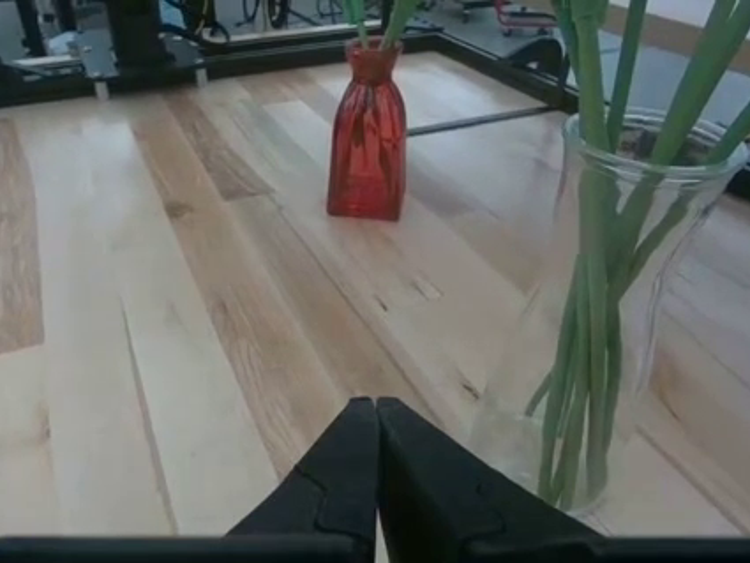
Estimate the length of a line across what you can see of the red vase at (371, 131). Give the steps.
Physical span ≈ 10.6 cm
Endpoints: (363, 218), (379, 49)
Apparent span = √((379 - 363)² + (218 - 49)²) = 170 px
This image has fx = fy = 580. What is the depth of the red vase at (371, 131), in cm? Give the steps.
Distance = focal length · physical span / apparent span = 580 · 10.6 / 170 = 36.2 cm
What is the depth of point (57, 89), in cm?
59.4
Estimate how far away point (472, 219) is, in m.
0.403
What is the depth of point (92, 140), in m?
0.514
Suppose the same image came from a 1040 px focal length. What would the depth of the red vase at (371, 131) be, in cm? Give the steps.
Distance = focal length · physical span / apparent span = 1040 · 10.6 / 170 = 64.8 cm
